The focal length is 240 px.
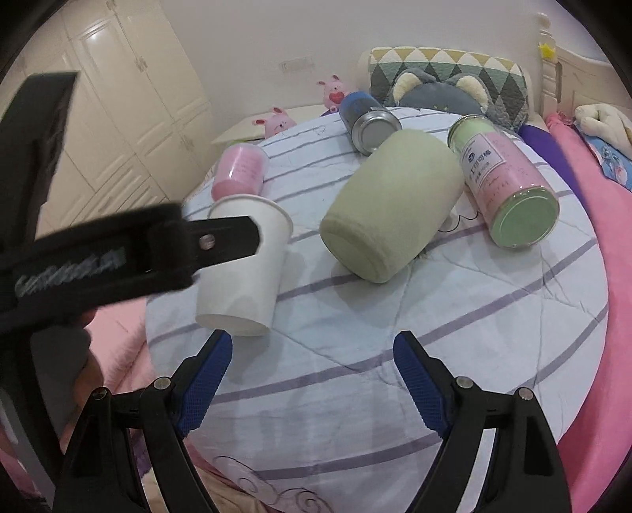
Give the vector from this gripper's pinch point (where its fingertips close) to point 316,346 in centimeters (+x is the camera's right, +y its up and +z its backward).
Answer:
(0.2, -1.3, -2.6)

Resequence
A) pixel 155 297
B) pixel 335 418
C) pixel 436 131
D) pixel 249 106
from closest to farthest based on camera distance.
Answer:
pixel 335 418 → pixel 155 297 → pixel 436 131 → pixel 249 106

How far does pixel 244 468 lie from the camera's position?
0.114 m

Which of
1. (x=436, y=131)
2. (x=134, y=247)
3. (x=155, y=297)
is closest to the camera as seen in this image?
(x=134, y=247)

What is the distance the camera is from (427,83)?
58.9 centimetres

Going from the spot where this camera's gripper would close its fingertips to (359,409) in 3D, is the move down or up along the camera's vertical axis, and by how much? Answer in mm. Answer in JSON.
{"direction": "down", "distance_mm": 43}

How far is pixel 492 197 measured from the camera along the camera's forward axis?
13.1cm

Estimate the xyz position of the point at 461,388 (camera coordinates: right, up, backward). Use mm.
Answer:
(52, -41, -65)

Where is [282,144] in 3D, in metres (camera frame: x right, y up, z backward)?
(-0.049, 0.210, -0.366)

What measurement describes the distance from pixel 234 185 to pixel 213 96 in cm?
194.3

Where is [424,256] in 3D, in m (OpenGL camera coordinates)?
(0.085, 0.011, -0.169)

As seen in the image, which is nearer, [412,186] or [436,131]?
[412,186]

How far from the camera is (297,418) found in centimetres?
12.8

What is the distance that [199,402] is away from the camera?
74mm

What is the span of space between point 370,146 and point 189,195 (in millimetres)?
1892

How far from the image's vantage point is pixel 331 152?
0.995 feet

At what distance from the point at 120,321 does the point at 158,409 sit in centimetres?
69.1

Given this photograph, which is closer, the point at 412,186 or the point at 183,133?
the point at 412,186

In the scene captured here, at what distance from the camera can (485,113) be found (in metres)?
0.528

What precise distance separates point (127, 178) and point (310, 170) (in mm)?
1720

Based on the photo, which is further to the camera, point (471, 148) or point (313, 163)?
point (313, 163)

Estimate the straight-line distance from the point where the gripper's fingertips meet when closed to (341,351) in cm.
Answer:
3.0

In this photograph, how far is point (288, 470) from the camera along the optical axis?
4.24 inches

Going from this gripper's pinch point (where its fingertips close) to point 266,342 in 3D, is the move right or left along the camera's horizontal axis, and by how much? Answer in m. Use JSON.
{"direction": "left", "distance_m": 0.033}

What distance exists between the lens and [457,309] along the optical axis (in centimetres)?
13.7

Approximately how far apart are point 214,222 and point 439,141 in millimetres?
157

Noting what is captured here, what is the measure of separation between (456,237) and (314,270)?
4.68 inches
